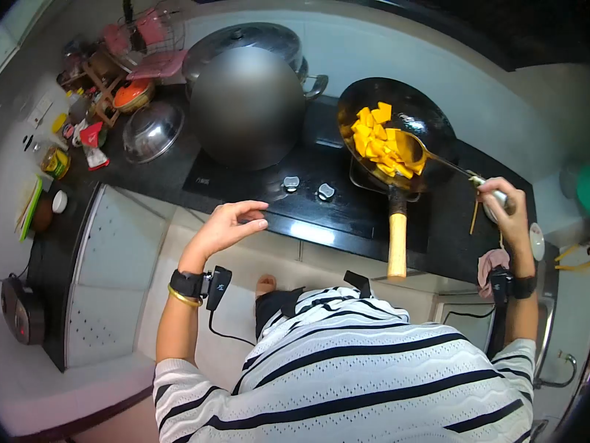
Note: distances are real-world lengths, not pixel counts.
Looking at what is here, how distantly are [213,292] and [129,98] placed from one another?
0.956 metres

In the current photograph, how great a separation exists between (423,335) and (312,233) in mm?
1162

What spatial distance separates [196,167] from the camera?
64.4 cm

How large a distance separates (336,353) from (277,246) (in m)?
0.987

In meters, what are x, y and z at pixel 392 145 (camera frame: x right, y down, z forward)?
(0.282, -0.216, 0.583)

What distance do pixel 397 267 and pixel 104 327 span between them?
1.434 m

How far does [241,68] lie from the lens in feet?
1.454

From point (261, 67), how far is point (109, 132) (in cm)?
82.6

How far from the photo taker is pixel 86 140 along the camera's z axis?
0.632 meters

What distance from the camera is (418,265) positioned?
0.607m

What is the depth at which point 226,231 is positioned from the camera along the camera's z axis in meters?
0.312

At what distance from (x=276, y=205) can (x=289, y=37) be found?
0.448 metres

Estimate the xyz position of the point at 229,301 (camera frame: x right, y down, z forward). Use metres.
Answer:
(-0.361, 0.447, 1.179)

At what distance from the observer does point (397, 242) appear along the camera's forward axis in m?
0.379

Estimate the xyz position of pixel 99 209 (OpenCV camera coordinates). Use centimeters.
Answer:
(-87.2, -5.5, 73.8)

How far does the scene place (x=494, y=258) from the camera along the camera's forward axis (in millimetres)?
513

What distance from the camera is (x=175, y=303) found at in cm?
27.5

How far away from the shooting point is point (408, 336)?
0.598 feet
